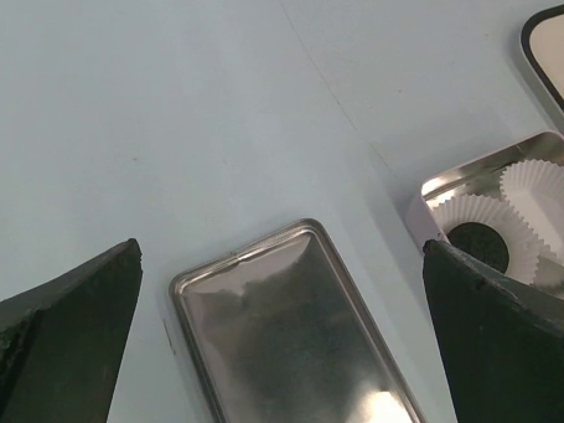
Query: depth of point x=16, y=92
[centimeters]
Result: 41.8 cm.
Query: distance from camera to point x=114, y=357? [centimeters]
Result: 12.9 cm.
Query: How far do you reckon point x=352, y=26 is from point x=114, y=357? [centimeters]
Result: 38.6 cm.
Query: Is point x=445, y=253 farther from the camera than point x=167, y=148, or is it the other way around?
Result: Point x=167, y=148.
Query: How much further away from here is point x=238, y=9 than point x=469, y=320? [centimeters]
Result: 33.5 cm.
